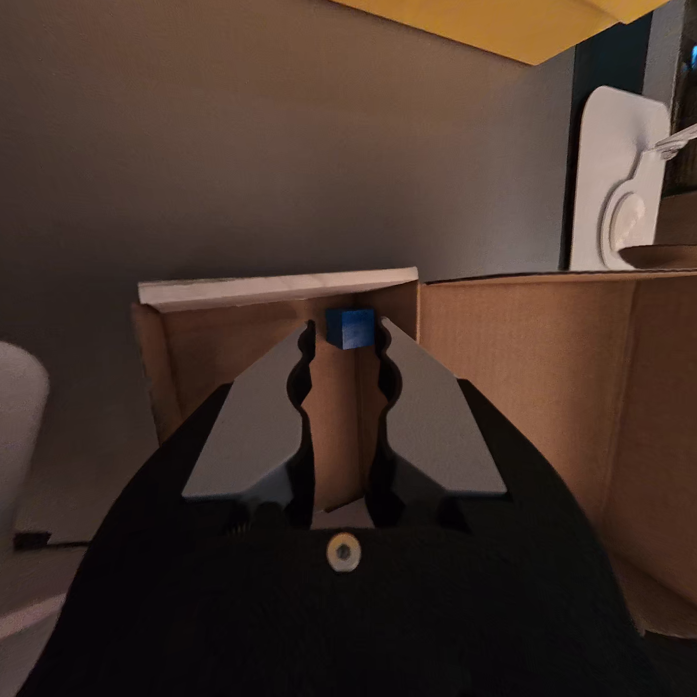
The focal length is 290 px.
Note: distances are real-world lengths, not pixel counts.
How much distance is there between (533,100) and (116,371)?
1.041 feet

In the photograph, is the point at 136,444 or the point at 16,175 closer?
the point at 16,175

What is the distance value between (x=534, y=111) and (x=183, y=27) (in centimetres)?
23.2

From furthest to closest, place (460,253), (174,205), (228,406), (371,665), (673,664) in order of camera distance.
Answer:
(673,664) → (460,253) → (174,205) → (228,406) → (371,665)

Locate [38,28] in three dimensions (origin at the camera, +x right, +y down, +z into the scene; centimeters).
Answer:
(-10.7, -11.0, 10.1)

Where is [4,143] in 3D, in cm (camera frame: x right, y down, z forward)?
(-12.0, -7.1, 10.2)

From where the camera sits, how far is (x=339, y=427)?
18.7 cm

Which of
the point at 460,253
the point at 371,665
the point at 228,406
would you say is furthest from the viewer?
the point at 460,253

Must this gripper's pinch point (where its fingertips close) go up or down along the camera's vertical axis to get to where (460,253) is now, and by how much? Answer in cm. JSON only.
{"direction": "up", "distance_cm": 5.5}

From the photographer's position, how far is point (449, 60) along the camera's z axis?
6.95 inches

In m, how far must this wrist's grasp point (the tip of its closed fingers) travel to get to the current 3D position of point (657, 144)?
0.37

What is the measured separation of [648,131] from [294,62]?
36.1cm

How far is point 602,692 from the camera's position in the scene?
37 mm

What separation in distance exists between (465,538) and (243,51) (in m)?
0.19

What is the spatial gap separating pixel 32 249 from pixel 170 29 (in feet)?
0.33

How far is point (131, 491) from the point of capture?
6.4cm

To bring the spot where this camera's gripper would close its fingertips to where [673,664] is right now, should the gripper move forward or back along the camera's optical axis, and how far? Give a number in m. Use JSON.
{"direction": "forward", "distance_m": 0.393}

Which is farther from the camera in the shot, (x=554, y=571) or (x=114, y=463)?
(x=114, y=463)

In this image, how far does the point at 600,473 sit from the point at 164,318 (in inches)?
9.02

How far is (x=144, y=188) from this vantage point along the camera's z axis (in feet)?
0.40

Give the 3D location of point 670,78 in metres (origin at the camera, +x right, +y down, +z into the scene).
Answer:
(0.326, -0.273, 0.296)

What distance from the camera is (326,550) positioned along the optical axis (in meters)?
0.05

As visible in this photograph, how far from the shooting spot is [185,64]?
121 mm

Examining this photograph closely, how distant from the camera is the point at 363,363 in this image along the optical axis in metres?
0.18

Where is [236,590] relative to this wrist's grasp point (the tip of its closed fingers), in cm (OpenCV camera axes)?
(-1.6, 5.1, -10.7)

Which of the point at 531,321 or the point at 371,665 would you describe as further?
the point at 531,321

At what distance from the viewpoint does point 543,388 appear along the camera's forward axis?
144 mm
